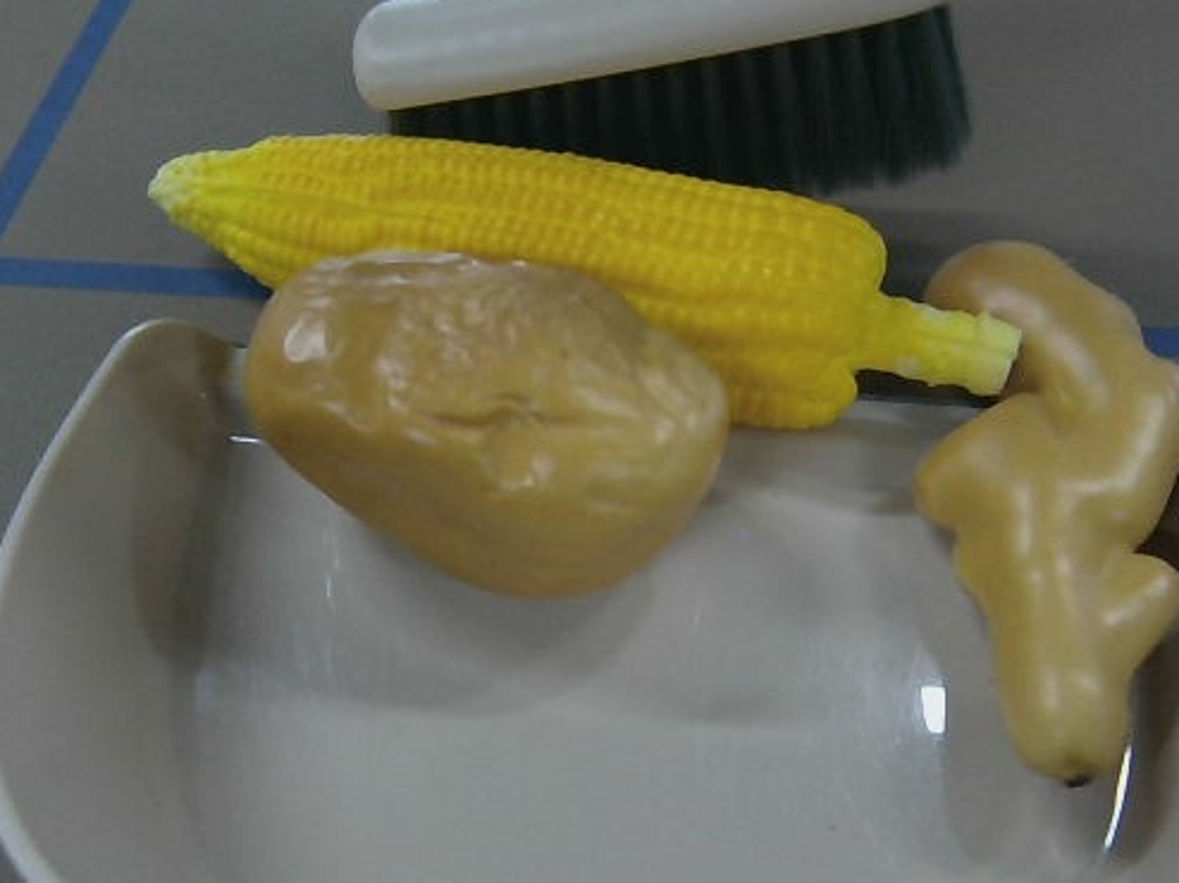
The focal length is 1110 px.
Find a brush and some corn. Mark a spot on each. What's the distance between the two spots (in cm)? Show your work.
Brush: pixel (657, 25), depth ≈ 22.4 cm
Corn: pixel (762, 280), depth ≈ 23.0 cm
Offset across the image ≈ 5.5 cm
Depth offset = 23.0 − 22.4 = 0.6 cm
Distance = √(offset across the image² + depth offset²) = √(5.5² + 0.6²) = 5.5 cm
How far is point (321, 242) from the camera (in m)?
0.244
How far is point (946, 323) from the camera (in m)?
0.237
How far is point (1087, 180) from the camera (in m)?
0.314
